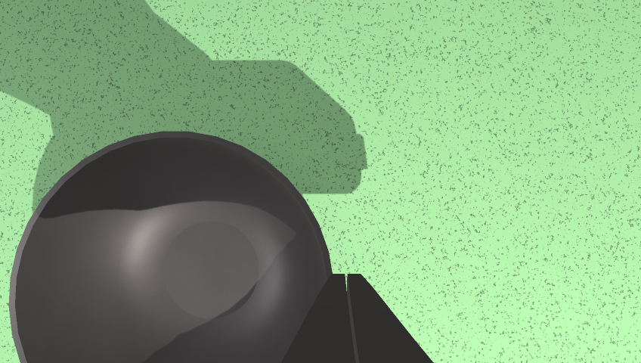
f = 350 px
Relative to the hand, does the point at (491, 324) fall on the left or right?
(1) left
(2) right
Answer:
(2)
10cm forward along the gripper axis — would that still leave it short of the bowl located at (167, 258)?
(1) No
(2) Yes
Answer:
(1)
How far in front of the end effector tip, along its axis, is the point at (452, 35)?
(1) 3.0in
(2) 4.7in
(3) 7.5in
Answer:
(2)
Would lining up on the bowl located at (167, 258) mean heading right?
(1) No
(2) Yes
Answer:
(1)
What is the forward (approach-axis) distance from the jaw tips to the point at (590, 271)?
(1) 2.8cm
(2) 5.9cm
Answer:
(2)
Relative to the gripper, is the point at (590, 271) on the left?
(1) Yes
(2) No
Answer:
(2)
